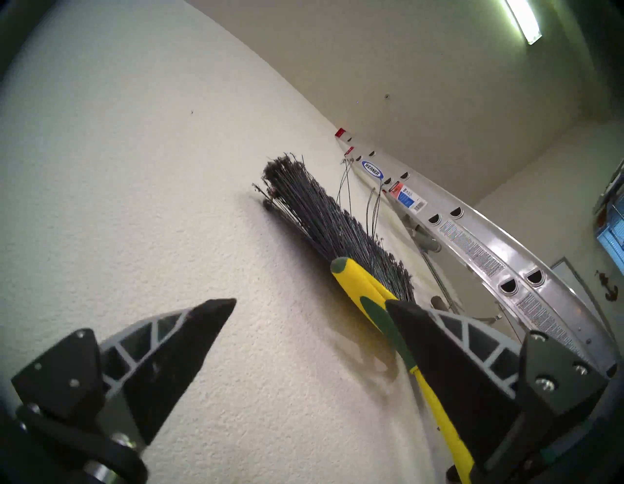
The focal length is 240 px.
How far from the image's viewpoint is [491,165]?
2429 millimetres

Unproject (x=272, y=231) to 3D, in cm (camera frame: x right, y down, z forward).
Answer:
(-5.7, -1.4, 36.1)

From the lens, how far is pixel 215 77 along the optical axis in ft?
1.97

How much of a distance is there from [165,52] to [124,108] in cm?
35.6

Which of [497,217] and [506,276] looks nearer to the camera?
[506,276]

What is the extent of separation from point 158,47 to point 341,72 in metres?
1.63

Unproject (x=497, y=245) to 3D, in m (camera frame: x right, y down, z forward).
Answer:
(0.493, 0.013, 0.571)

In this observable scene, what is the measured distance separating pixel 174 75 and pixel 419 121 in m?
2.19

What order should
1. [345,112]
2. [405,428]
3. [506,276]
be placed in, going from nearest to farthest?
[405,428]
[506,276]
[345,112]

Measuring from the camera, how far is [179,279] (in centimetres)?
20.5

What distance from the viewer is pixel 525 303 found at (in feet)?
1.50

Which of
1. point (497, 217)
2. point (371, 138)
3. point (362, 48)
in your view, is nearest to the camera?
point (362, 48)

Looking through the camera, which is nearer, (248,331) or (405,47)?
(248,331)

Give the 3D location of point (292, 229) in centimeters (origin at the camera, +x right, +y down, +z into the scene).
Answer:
(-2.9, -1.8, 40.7)

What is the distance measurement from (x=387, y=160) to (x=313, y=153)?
41.5 cm

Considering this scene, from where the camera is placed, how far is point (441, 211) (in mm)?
741

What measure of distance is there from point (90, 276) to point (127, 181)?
0.12 m

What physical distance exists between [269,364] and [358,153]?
1.24 metres

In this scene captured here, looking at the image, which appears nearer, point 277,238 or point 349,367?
point 349,367

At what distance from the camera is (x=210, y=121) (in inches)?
16.74

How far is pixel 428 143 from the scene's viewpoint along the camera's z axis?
2194 mm

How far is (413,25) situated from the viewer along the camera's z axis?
58.32 inches

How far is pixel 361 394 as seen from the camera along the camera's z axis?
28.0cm
